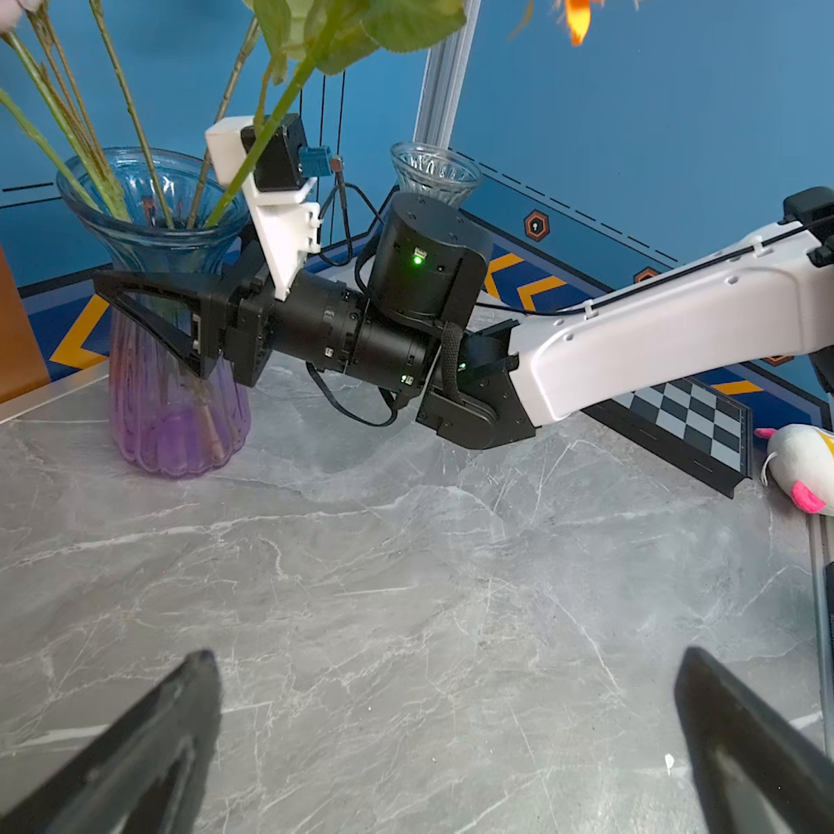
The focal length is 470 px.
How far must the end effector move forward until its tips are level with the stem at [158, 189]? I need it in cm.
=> Approximately 27.2 cm
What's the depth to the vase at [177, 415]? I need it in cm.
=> Approximately 35.2 cm
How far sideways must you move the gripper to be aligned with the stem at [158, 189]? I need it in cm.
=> 18.5 cm to the left
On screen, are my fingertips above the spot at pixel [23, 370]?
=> No
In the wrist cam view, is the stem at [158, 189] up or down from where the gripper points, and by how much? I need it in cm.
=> 7.1 cm up
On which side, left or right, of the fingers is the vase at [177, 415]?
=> Left
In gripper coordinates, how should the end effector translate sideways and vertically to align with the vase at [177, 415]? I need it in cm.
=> 20.1 cm to the left, 7.4 cm down
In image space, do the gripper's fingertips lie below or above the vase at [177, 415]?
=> Below
